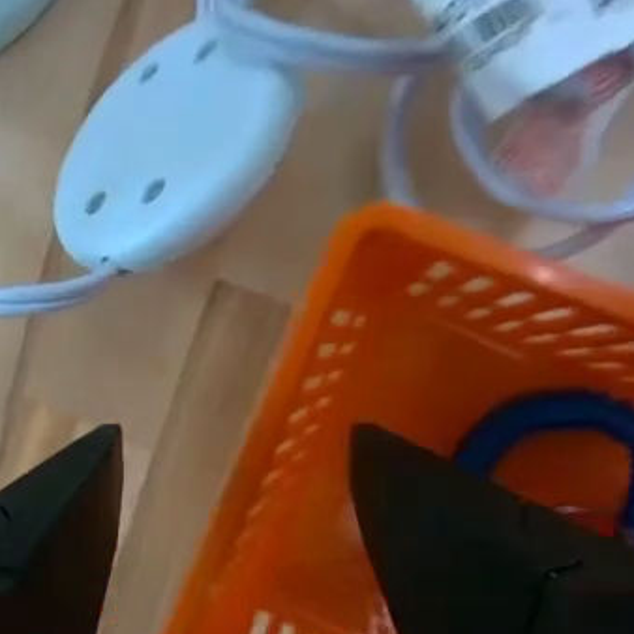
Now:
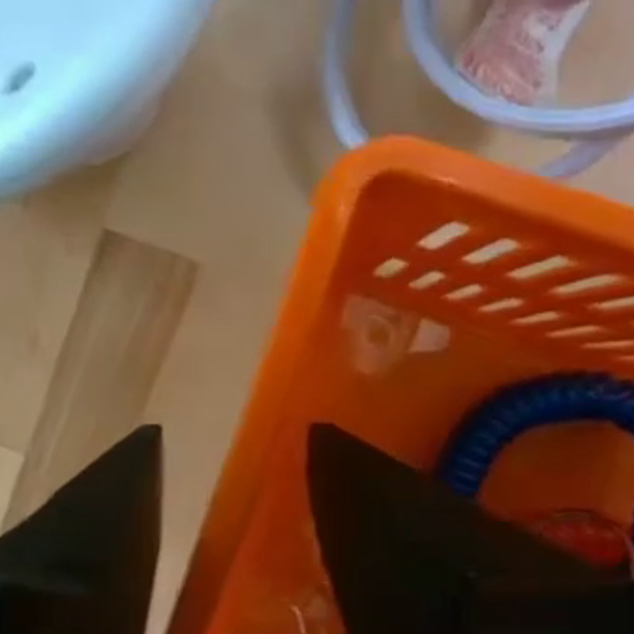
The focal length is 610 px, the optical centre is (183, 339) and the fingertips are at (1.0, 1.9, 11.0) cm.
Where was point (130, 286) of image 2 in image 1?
[236, 321]
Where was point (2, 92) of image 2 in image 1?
[141, 201]
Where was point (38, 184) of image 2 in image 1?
[167, 264]
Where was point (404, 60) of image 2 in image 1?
[450, 158]
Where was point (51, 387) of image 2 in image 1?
[175, 397]
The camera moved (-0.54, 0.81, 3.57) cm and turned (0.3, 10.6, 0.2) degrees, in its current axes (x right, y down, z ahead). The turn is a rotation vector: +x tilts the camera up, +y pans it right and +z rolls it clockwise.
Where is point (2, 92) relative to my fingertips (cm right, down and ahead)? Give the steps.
In image 1: (141, 201)
Lens distortion: small
With the camera's turn undone = (141, 201) rotated by (-0.3, -10.6, -0.2) degrees = (24, 201)
Disparity in y = 201 - 92 = 109 px
Pixels from centre = 201 - 339 = -138 px
Depth = (focal length * move down - pixels from centre * move ahead) / disparity = (610 * 0.81 - (-138) * 3.57) / 109 = (494.1 - (-492.66)) / 109 = 986.76 / 109 = 9.1 cm
Right of the camera = (x - centre x) * depth / focal length = (2 - 183) * 9.1 / 610 = -2.7 cm
Down from the camera = (y - centre y) * depth / focal length = (92 - 339) * 9.1 / 610 = -3.7 cm
Offset = (right, down, depth) - fingertips = (-2.7, -3.7, 9.1) - (1.0, 1.9, 11.0) = (-3.7, -5.6, -1.9) cm
Is that point where the fingertips would close? no
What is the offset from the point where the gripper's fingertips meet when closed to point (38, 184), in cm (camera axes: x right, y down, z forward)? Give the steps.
In image 1: (167, 264)
Lens distortion: small
With the camera's turn undone = (167, 264) rotated by (-0.3, -10.6, -0.2) degrees = (52, 266)
Disparity in y = 266 - 184 = 82 px
Pixels from centre = 266 - 339 = -73 px
Depth = (focal length * move down - pixels from centre * move ahead) / disparity = (610 * 0.81 - (-73) * 3.57) / 82 = (494.1 - (-260.61)) / 82 = 754.71 / 82 = 9.2 cm
Right of the camera = (x - centre x) * depth / focal length = (38 - 183) * 9.2 / 610 = -2.2 cm
Down from the camera = (y - centre y) * depth / focal length = (184 - 339) * 9.2 / 610 = -2.3 cm
Offset = (right, down, depth) - fingertips = (-2.2, -2.3, 9.2) - (1.0, 1.9, 11.0) = (-3.2, -4.2, -1.8) cm
Is that point where the fingertips would close? no
